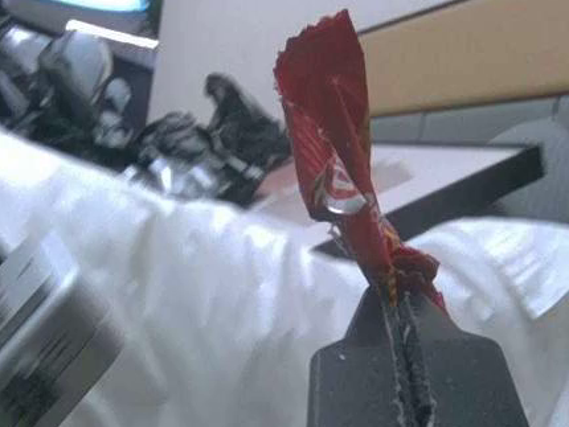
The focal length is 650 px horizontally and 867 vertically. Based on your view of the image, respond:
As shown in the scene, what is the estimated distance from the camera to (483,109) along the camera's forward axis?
1431 millimetres

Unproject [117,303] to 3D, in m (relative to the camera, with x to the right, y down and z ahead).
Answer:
(-0.132, 0.054, 0.518)

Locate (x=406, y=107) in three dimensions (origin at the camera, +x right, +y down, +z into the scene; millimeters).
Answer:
(317, -202, 1674)

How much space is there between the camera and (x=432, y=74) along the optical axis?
1606 millimetres

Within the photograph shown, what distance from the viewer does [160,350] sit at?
52.8cm

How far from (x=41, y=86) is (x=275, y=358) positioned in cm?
61.7

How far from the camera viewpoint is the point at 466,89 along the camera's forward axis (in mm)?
1493

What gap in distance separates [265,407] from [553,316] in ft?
1.01

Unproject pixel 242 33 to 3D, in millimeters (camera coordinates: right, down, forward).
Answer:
(-162, -531, 2673)

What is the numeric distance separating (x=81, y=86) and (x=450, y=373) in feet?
3.29

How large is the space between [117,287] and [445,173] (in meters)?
0.45

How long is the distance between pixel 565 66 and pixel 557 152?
423mm

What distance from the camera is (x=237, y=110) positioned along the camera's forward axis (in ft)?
4.57

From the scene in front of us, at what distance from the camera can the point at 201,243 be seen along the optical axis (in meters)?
0.57

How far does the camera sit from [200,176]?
1.04 m

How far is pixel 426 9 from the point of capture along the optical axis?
1694 millimetres

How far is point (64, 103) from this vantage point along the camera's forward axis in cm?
102.1
